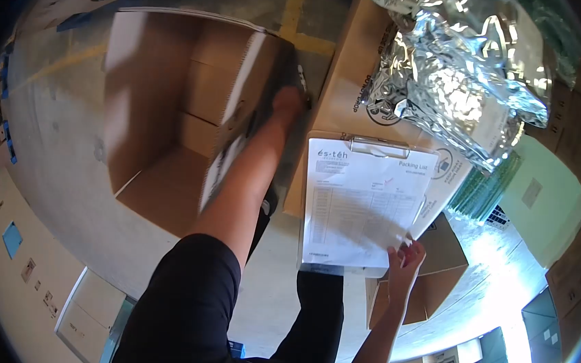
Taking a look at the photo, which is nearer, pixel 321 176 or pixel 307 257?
pixel 321 176

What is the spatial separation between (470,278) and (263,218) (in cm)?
171.0

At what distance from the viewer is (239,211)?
0.253 metres

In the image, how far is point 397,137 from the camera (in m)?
0.280

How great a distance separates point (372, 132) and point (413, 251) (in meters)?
0.290

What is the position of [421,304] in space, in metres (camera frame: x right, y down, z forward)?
(0.680, 0.639, 0.805)

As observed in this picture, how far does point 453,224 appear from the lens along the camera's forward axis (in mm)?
855

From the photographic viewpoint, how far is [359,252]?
1.378 ft

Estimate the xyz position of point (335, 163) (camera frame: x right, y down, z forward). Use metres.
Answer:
(0.069, -0.028, 0.323)

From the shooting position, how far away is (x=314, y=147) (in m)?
0.313

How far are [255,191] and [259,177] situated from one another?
21mm

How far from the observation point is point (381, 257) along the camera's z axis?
423 millimetres

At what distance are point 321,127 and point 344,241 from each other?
235 mm

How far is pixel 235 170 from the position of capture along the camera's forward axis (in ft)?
0.987

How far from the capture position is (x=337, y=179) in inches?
13.27

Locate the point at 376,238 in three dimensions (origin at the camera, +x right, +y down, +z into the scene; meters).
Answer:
(0.173, 0.114, 0.392)

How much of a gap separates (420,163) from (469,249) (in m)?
1.266

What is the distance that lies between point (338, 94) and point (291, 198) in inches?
7.65

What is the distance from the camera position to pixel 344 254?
0.429m
